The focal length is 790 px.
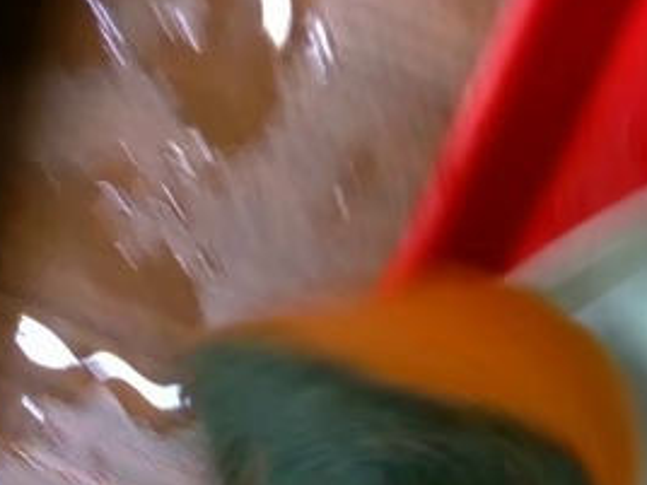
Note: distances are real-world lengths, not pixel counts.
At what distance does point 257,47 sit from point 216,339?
0.154 feet

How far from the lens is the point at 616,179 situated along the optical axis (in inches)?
4.15

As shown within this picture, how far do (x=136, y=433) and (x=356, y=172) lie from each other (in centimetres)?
6.2

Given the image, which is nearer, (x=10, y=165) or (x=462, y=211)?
(x=462, y=211)

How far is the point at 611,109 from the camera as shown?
0.346 feet

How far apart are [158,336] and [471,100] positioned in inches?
2.55

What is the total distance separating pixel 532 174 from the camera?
0.109 metres

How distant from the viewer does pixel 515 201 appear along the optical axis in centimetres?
11.0

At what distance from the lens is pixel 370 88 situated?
11.6cm

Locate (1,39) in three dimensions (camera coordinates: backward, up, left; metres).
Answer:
(-0.132, 0.033, 0.052)

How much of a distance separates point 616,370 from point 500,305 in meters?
0.018

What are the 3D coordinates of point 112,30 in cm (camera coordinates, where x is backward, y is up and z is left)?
(-12.6, 3.3, 3.3)

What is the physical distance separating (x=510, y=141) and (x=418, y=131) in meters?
0.013

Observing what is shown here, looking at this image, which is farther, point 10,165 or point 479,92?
point 10,165

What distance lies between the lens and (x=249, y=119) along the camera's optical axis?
12.2 cm

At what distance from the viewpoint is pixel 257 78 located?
12.0 cm

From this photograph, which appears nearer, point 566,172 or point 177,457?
point 566,172

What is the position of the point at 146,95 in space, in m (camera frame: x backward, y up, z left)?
(-0.126, 0.023, 0.028)

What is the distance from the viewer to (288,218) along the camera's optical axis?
0.403ft

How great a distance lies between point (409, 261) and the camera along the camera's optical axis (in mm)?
118

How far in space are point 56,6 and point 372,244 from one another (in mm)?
63
